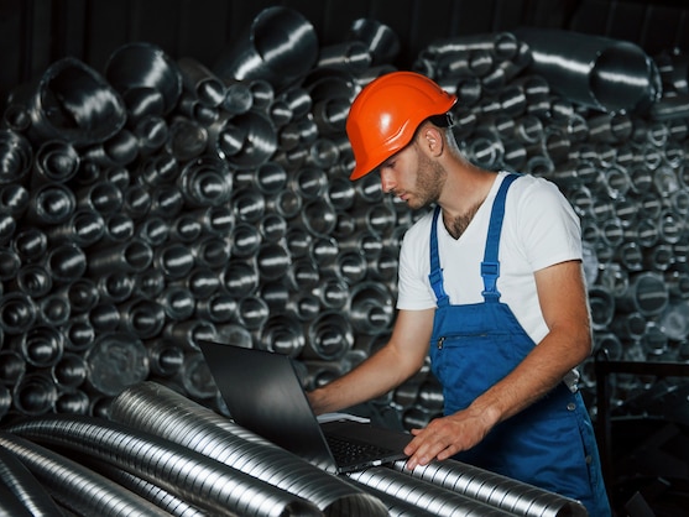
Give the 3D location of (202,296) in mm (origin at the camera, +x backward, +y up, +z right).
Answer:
(-3579, -149, -563)

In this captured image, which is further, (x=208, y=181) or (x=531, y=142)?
(x=531, y=142)

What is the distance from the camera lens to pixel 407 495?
4.94 ft

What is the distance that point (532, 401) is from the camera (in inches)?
74.0

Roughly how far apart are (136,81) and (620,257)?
8.24 ft

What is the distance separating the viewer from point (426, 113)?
216 centimetres

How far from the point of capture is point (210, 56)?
159 inches

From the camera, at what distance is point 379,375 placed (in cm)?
236

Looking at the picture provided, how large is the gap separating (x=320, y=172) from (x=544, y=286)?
72.7 inches

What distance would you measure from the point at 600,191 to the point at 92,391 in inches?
102

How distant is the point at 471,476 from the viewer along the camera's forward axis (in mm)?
1589

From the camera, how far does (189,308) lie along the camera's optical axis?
3517mm

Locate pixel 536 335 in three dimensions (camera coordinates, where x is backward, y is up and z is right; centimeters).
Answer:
(-217, -18, 46)

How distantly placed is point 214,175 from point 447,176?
1.53m

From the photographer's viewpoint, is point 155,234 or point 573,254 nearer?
point 573,254

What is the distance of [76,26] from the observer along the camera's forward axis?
3635 millimetres

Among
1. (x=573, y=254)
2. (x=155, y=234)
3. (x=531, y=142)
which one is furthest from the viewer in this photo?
(x=531, y=142)

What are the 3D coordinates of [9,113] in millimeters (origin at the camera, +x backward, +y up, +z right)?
(-3252, 523, -1206)

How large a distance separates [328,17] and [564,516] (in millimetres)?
3253

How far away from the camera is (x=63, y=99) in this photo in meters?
3.39

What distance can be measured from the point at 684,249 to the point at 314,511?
155 inches

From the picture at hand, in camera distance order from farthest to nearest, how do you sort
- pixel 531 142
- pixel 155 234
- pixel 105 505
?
1. pixel 531 142
2. pixel 155 234
3. pixel 105 505

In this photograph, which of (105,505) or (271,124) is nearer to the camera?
(105,505)
